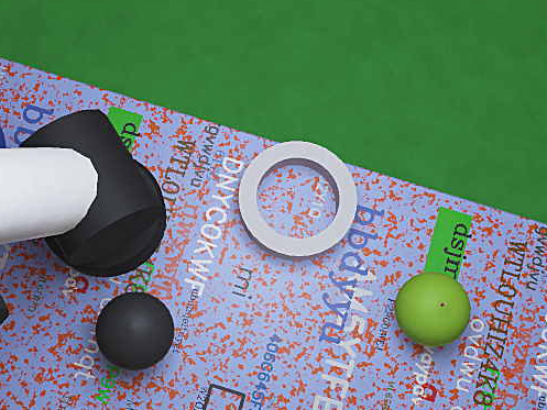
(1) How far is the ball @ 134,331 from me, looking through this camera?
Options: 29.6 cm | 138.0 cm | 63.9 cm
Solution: 63.9 cm
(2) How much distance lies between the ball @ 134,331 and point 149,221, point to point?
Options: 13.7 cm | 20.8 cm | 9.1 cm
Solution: 9.1 cm
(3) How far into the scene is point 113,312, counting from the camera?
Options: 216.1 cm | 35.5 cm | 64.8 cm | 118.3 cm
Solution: 64.8 cm
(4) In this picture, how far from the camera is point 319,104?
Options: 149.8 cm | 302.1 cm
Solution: 149.8 cm
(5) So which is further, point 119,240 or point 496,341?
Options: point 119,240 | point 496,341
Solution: point 496,341
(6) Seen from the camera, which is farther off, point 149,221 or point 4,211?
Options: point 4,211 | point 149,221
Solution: point 149,221
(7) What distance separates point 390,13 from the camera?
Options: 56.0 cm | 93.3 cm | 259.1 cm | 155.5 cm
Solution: 155.5 cm
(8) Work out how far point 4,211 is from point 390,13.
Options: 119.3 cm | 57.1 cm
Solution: 119.3 cm
